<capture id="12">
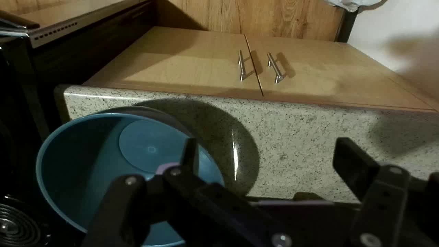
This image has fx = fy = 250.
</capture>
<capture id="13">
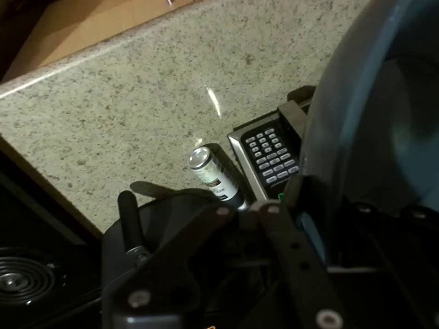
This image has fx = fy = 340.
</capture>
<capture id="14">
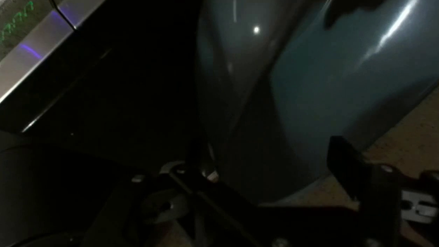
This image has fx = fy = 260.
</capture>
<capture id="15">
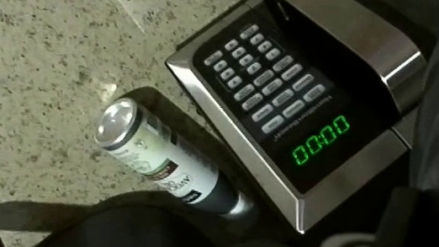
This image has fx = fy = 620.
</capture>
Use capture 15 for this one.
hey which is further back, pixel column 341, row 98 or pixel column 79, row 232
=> Looks like pixel column 79, row 232.
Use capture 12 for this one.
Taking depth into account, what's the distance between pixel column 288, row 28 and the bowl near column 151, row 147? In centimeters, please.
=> approx 92.8cm
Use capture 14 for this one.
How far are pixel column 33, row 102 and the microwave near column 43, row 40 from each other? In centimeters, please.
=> ~4.4cm
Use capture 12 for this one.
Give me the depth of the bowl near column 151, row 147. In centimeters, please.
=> It's 50.9cm away.
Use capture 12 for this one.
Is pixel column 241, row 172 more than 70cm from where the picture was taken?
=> No.
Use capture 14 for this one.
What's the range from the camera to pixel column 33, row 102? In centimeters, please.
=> 17.8cm.
